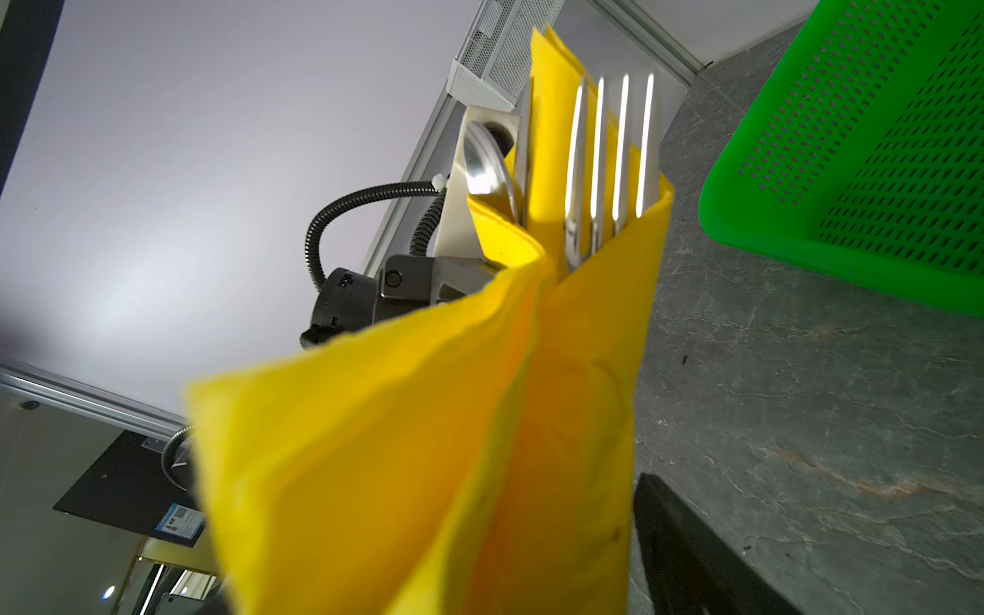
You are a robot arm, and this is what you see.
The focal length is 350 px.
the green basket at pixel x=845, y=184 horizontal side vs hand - right
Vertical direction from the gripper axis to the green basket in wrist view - up
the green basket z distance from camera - 31.3 centimetres
